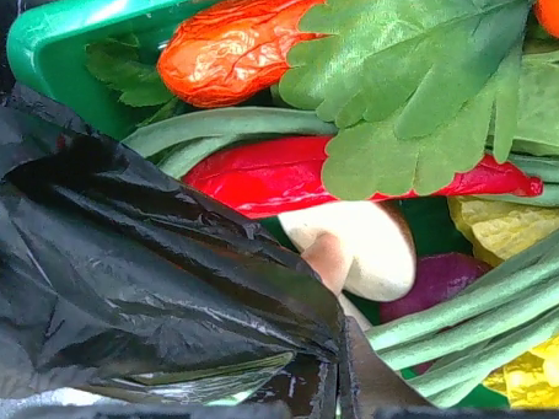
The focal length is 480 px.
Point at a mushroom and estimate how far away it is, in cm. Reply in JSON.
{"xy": [371, 241], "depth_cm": 21.7}
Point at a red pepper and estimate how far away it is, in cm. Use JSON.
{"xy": [268, 178], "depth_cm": 19.7}
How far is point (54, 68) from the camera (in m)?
0.185
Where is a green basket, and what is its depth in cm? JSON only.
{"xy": [145, 6], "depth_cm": 16.7}
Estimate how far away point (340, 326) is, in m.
0.122
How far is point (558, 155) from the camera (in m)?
0.213
